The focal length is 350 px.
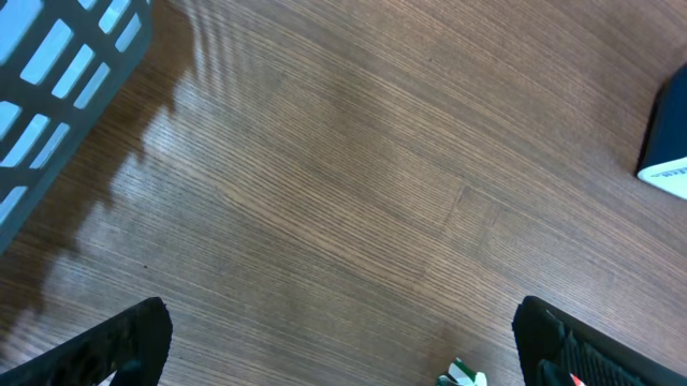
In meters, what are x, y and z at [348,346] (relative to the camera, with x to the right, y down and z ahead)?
(0.002, 0.111, 0.253)

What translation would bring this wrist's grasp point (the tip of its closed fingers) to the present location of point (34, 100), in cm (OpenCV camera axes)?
(-13.1, -7.3, 5.1)

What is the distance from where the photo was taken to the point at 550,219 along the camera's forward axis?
0.296 m

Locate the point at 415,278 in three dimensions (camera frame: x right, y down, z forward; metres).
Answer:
(0.054, 0.064, 0.266)

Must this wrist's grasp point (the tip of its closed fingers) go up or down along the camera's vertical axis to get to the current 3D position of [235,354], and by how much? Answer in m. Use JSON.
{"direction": "down", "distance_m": 0.075}

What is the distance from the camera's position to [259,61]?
24.9 centimetres

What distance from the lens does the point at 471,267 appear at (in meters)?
0.277

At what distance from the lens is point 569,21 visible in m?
0.311

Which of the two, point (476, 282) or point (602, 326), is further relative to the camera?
point (602, 326)

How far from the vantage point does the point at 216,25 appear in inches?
9.58

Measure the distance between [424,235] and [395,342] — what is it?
0.083 m

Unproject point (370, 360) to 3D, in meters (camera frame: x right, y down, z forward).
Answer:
(0.018, 0.123, 0.256)

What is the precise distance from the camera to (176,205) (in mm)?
232

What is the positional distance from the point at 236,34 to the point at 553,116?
0.880ft

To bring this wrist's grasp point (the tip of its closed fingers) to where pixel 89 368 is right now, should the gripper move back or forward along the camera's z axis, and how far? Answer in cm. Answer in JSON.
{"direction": "back", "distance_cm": 2.9}

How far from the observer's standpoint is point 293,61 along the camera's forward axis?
0.833 ft

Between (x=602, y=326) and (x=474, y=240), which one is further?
(x=602, y=326)

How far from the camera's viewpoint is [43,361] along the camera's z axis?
0.061 metres

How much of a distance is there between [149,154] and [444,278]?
9.08 inches

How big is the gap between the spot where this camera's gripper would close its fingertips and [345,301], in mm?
165

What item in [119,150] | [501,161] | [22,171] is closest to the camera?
[22,171]

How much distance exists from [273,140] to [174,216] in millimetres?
83

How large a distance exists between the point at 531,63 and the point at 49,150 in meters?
0.351

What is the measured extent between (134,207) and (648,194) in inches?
16.99

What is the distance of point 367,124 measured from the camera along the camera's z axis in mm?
264

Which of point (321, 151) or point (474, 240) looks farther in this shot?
point (474, 240)

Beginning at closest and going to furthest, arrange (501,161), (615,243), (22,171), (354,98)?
(22,171)
(354,98)
(501,161)
(615,243)
